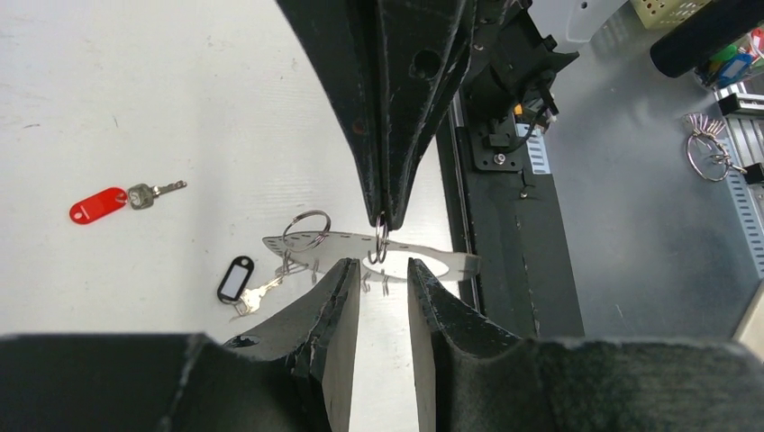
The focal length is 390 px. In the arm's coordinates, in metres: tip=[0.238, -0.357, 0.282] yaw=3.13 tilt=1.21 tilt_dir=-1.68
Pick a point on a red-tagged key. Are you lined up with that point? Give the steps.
Red-tagged key: pixel (107, 202)
Going straight down, the gripper lands at: (316, 317)
Gap right in the picture ≈ -0.202 m
Gap up in the picture ≈ 0.099 m
Picture right, in the arm's axes = (cos(yaw), sin(yaw)) = (cos(3.13), sin(3.13)) = (-1.000, 0.012)
Picture up, in the arm's axes = (-sin(yaw), cos(yaw)) = (-0.012, -1.000)
Move = gap right · picture right + gap up · picture up = -0.202 · (-1.000, 0.012) + 0.099 · (-0.012, -1.000) = (0.201, -0.101) m
New position = tip + move = (0.238, -0.357) + (0.201, -0.101) = (0.439, -0.458) m
Distance to move = √(0.201² + (-0.101)²) = 0.225 m
Lined up (within 0.02 m)? 0.225 ≥ 0.02, so no
